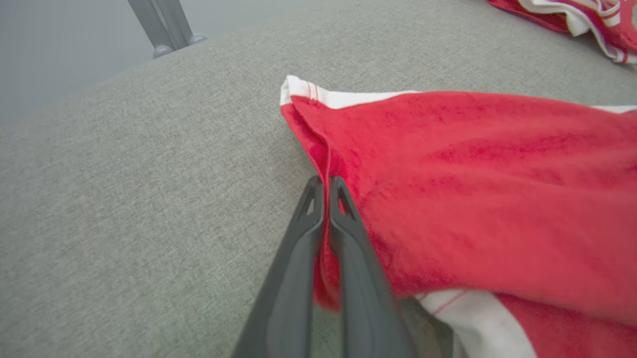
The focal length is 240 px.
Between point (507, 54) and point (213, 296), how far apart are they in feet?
0.927

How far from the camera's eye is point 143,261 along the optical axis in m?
0.109

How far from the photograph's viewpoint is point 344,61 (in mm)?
196

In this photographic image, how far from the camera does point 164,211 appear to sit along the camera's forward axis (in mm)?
123

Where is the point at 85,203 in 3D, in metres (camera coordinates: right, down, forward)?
(-0.125, 0.017, 0.126)

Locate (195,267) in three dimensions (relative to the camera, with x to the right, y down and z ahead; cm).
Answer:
(-5.5, 4.3, 10.8)

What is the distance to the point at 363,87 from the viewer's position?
17.7 centimetres

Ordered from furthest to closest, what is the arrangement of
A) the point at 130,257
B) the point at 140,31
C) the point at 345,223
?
the point at 140,31 > the point at 130,257 > the point at 345,223

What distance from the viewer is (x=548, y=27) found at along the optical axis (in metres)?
0.238

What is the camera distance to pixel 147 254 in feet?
0.364

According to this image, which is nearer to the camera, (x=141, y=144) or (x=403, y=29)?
(x=141, y=144)

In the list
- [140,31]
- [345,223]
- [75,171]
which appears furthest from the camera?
[140,31]

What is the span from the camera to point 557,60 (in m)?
0.207

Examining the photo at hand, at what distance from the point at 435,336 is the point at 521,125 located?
0.119 m

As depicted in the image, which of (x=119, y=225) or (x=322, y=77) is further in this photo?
(x=322, y=77)

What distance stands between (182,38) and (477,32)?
0.497 m

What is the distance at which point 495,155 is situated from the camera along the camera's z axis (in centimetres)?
12.4

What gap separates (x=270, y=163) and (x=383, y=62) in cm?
12.8

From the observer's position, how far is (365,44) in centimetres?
21.2

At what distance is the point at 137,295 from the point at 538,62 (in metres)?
0.323

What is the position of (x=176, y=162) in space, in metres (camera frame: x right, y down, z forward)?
(-0.082, -0.005, 0.140)

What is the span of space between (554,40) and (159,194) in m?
0.364
